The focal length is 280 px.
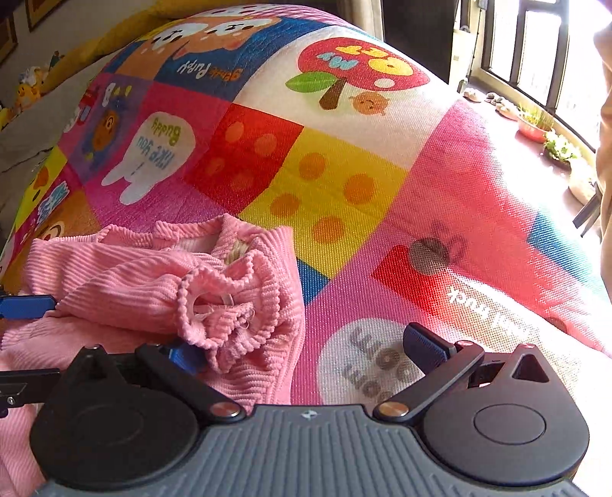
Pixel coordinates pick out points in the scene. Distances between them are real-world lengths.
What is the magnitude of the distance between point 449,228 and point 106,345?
22.0 centimetres

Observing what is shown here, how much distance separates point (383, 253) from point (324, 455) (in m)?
0.15

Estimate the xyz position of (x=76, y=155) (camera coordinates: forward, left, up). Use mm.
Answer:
(384, 451, 201)

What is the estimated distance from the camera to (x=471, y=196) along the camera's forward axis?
17.2 cm

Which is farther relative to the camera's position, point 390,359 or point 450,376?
point 390,359

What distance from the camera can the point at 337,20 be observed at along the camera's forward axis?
340 millimetres

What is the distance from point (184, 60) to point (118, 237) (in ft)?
0.90

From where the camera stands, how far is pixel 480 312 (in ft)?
0.47

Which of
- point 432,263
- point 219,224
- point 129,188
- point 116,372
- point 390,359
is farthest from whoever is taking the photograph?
point 129,188

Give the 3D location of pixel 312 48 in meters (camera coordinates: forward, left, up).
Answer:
(0.245, -0.002, 0.225)

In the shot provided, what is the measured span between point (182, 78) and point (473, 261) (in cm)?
38.5

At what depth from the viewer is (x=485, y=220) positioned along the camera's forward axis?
167 mm

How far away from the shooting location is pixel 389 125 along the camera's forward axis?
197mm

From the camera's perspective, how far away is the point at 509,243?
0.518 ft

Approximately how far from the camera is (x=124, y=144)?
13.07 inches

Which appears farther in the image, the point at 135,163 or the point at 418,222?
the point at 135,163

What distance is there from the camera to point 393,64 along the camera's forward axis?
0.748ft

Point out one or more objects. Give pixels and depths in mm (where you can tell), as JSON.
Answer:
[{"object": "quilt", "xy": [344, 172], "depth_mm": 207}, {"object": "gathered sleeve cuff", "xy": [226, 301], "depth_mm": 113}, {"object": "yellow pillow", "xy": [114, 34]}]
